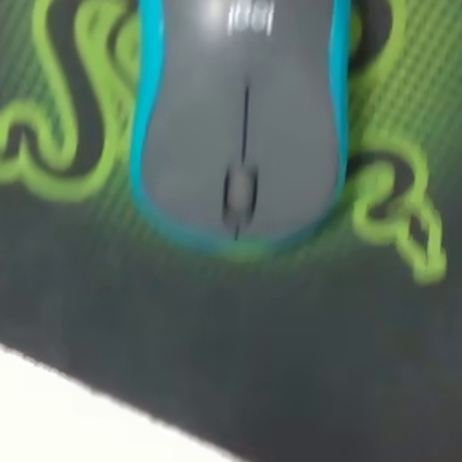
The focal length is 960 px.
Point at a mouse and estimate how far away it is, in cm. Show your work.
Position in the image: (239, 117)
Edge pixels: (140, 69), (347, 74)
Size in the image = sqrt((347 - 140)**2 + (74 - 69)**2) = 207 px
Actual size ~ 5.4 cm
Depth = focal length * actual size / size in the image = 960 * 5.4 / 207 = 25.0 cm
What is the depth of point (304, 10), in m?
0.241
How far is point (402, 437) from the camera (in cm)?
29.9
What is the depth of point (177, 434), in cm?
29.8
